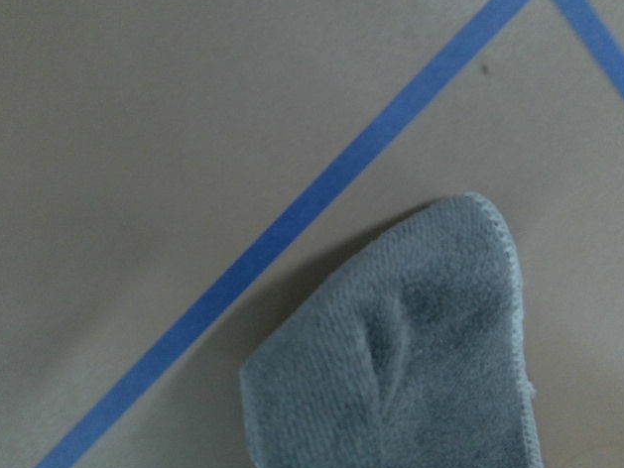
What's the depth to the spot at pixel (311, 180)?
[A] 287 mm
[B] 161 mm
[C] 90 mm
[D] 512 mm
-> B
closer to camera: the spot at pixel (516, 276) or the spot at pixel (25, 125)?
[A] the spot at pixel (516, 276)
[B] the spot at pixel (25, 125)
-> B
Is the spot at pixel (382, 187) in excess of 100 mm from the lens?
[A] No
[B] Yes
-> B
What is the depth value of the spot at pixel (474, 43)?
[A] 346 mm
[B] 158 mm
-> B
So how far is the spot at pixel (25, 125) from the spot at pixel (548, 188)?
[A] 372 mm
[B] 184 mm
-> B
What's the range from the camera to the spot at pixel (558, 384)?
[A] 64 mm
[B] 200 mm
[C] 36 mm
[D] 113 mm
-> B
